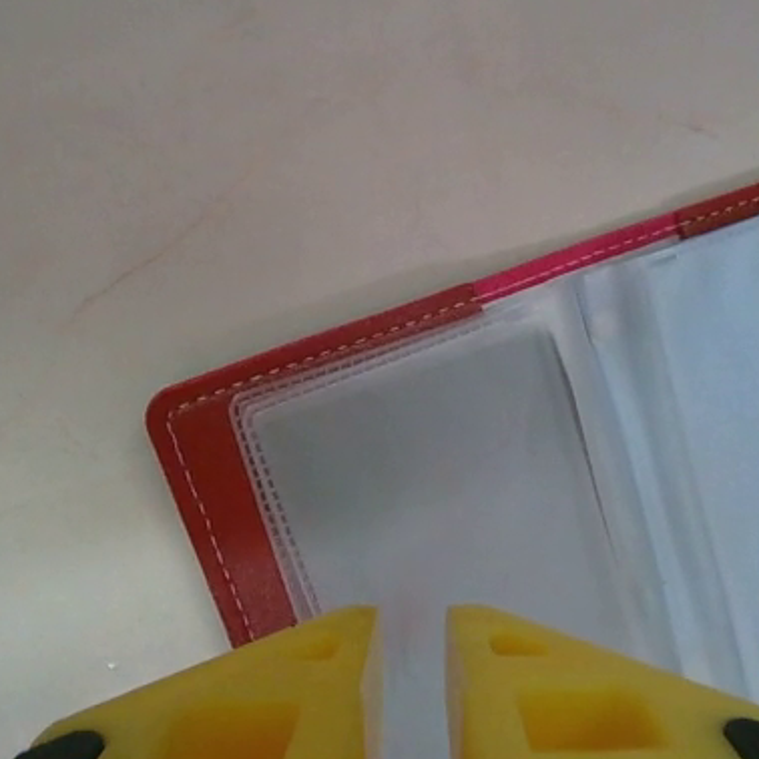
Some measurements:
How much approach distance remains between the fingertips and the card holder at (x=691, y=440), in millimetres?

About 61 mm, forward only.

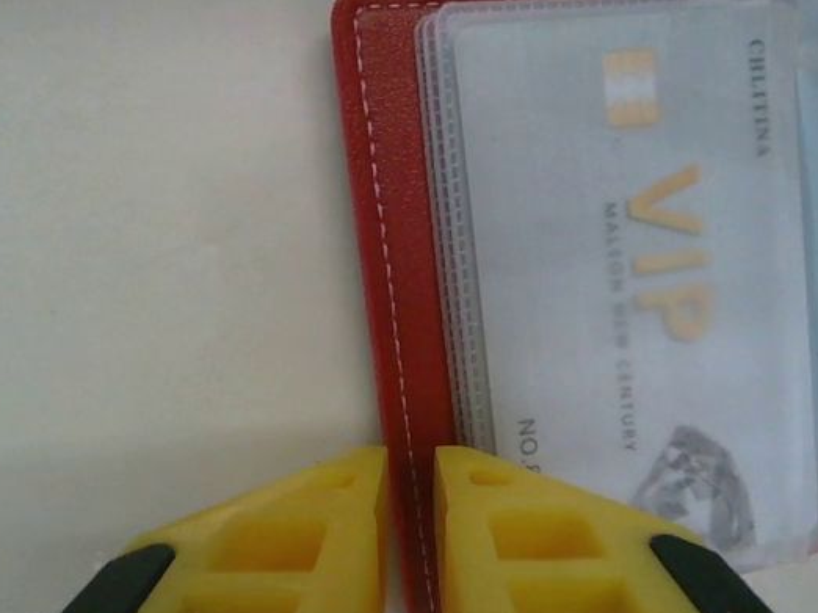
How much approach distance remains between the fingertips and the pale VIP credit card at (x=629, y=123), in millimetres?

About 17 mm, forward only.

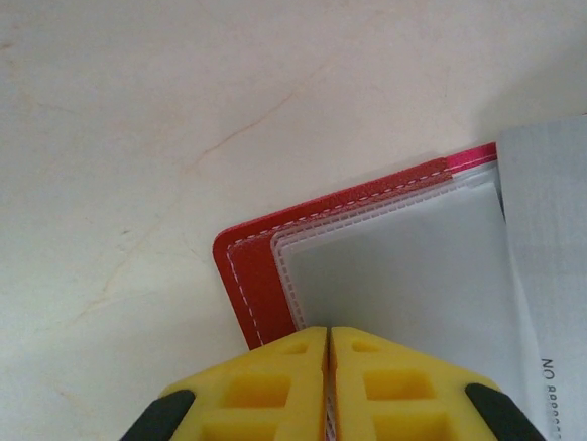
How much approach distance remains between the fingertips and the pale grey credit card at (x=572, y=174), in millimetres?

About 8 mm, forward only.

